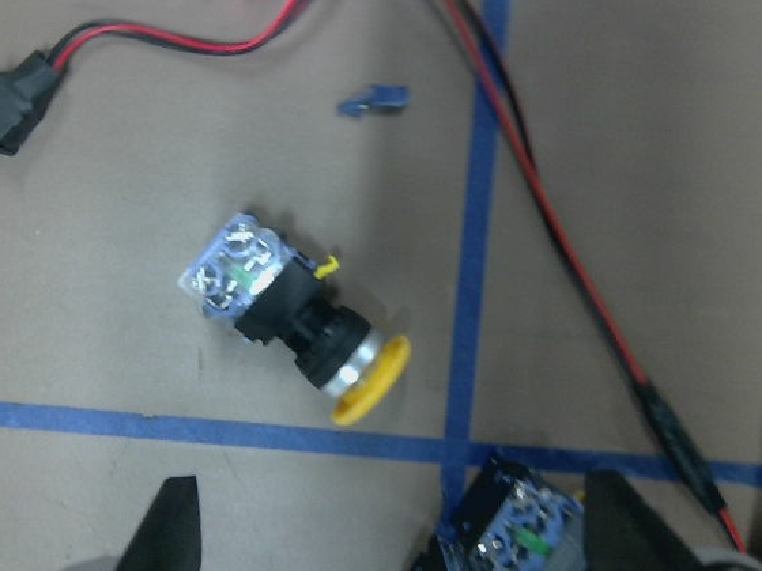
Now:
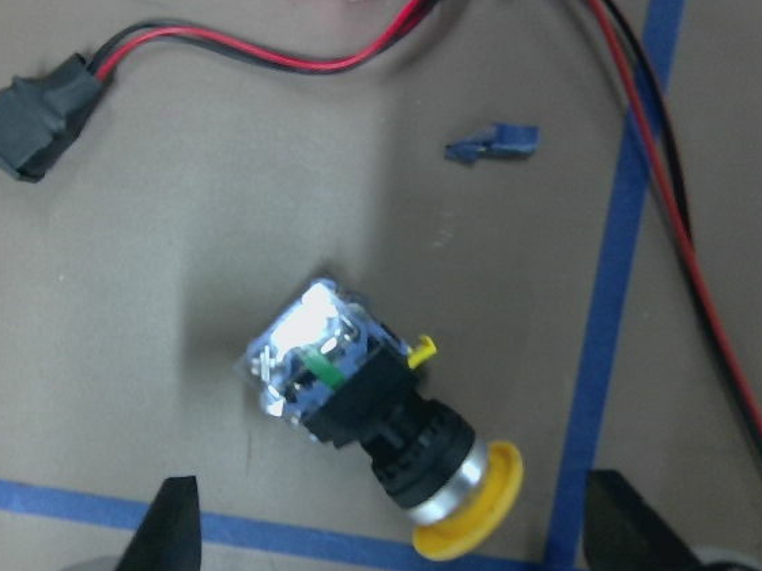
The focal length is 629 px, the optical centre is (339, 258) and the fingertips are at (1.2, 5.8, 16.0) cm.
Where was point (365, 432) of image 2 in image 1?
[283, 329]
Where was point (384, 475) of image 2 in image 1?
[301, 362]
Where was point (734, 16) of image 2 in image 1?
out of view
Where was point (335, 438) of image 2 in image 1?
[261, 336]
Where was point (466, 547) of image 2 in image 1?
[364, 408]
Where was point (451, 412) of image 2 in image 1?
[353, 314]
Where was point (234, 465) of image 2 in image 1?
[189, 375]
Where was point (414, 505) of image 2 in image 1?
[325, 382]
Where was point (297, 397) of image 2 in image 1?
[228, 305]
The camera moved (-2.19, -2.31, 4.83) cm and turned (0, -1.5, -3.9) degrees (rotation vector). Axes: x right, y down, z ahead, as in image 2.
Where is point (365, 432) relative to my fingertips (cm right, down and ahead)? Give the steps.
In image 1: (283, 329)
Lens distortion: small
Without the rotation = (283, 329) rotated by (0, 1.5, 3.9) degrees = (295, 325)
Disparity in y = 325 − 432 = -107 px
Pixels from centre = 325 − 258 = 67 px
Depth = (focal length × move down − pixels from centre × move ahead) ÷ disparity = (629 × (-2.31) − 67 × 4.83) ÷ (-107) = (-1452.99 − 323.61) ÷ (-107) = -1776.6 ÷ (-107) = 16.6 cm
Right of the camera = (x − centre x) × depth ÷ focal length = (365 − 339) × 16.6 ÷ 629 = 0.7 cm
Down from the camera = (y − centre y) × depth ÷ focal length = (432 − 258) × 16.6 ÷ 629 = 4.6 cm
Offset = (right, down, depth) − fingertips = (0.7, 4.6, 16.6) − (1.2, 5.8, 16.0) = (-0.5, -1.2, 0.6) cm
Would closing now pinch that exact spot? maybe
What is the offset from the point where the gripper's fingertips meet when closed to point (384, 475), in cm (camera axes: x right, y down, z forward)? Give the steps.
In image 1: (301, 362)
Lens distortion: small
Without the rotation = (301, 362) rotated by (0, 1.5, 3.9) degrees = (311, 360)
Disparity in y = 360 − 475 = -115 px
Pixels from centre = 360 − 258 = 102 px
Depth = (focal length × move down − pixels from centre × move ahead) ÷ disparity = (629 × (-2.31) − 102 × 4.83) ÷ (-115) = (-1452.99 − 492.66) ÷ (-115) = -1945.65 ÷ (-115) = 16.9 cm
Right of the camera = (x − centre x) × depth ÷ focal length = (384 − 339) × 16.9 ÷ 629 = 1.2 cm
Down from the camera = (y − centre y) × depth ÷ focal length = (475 − 258) × 16.9 ÷ 629 = 5.8 cm
Offset = (right, down, depth) − fingertips = (1.2, 5.8, 16.9) − (1.2, 5.8, 16.0) = (0.0, 0.0, 0.9) cm
Would closing now pinch that exact spot? maybe
